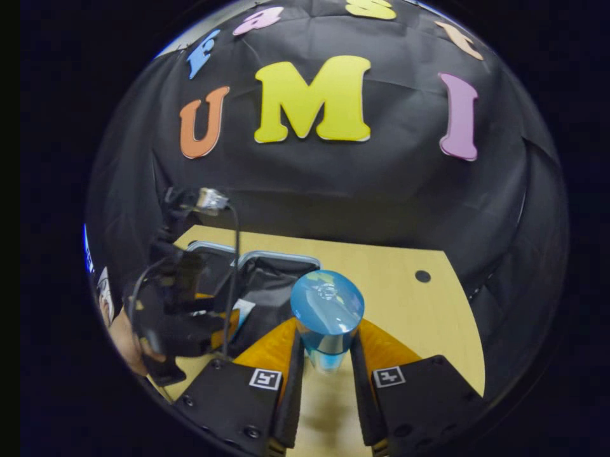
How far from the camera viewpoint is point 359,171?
0.619 metres

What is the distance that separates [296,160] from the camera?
2.135 feet

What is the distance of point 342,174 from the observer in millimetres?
638

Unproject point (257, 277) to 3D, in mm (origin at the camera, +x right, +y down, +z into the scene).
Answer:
(-131, 149, 545)

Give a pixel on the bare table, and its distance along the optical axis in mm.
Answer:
[427, 317], 392 mm

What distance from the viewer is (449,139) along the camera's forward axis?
47.2cm

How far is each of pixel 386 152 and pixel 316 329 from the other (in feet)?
2.056

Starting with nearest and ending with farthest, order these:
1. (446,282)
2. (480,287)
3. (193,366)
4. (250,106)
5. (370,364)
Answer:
(370,364)
(193,366)
(446,282)
(250,106)
(480,287)

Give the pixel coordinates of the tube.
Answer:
(243, 312)

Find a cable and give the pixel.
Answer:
(237,229)

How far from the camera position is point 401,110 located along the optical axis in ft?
1.569

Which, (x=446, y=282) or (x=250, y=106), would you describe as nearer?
(x=446, y=282)

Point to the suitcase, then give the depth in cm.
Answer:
[265,279], 53.8 cm

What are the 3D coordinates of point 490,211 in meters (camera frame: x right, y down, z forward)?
(0.685, -0.098, 0.544)

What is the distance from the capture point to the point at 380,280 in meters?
0.532

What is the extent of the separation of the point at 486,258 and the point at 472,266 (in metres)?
0.082

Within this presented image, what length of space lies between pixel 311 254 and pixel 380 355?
0.589m

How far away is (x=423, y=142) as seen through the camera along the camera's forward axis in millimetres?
508

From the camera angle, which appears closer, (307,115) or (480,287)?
(307,115)

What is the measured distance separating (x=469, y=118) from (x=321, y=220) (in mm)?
670

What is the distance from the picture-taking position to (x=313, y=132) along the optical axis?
0.596 m

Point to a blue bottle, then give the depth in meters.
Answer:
(326, 314), 0.079 meters
